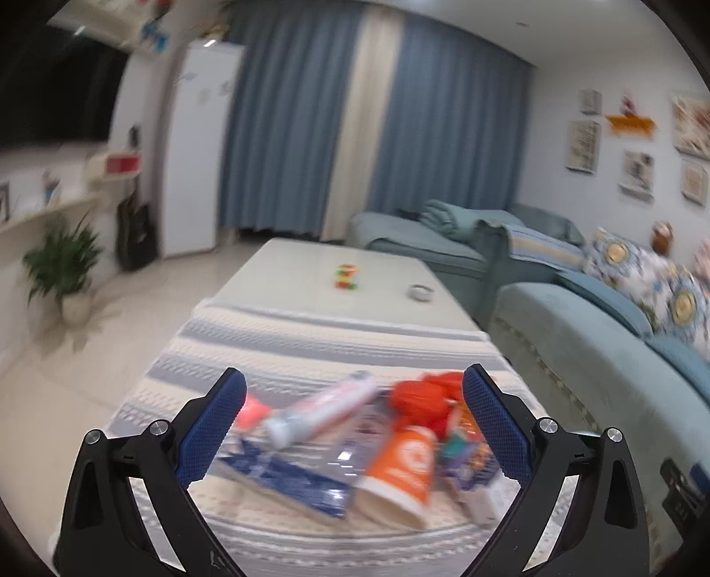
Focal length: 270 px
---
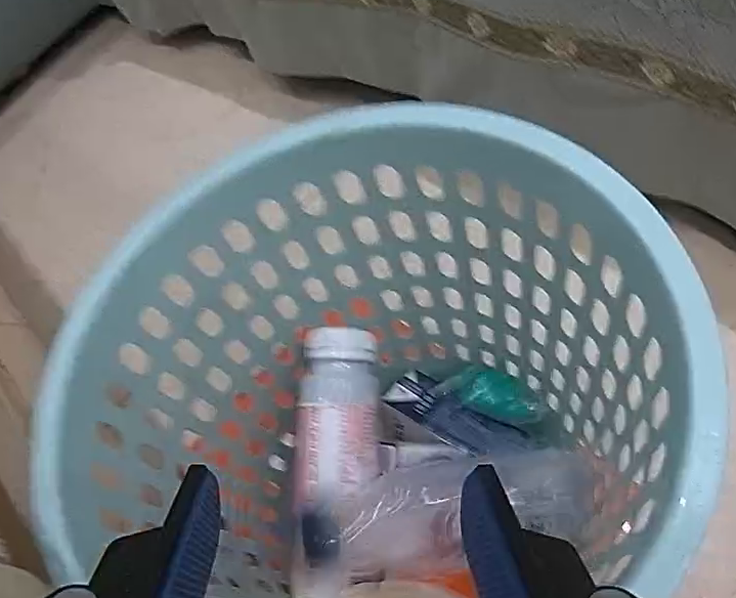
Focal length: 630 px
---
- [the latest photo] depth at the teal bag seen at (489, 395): 0.39 m.
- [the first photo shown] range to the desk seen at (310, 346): 0.55 m.
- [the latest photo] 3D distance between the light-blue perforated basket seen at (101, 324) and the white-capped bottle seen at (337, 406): 0.14 m.
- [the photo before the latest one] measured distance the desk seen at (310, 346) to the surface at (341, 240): 1.84 m.
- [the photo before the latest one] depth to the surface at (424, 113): 2.03 m.
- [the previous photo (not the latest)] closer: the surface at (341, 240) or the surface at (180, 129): The surface at (180, 129).
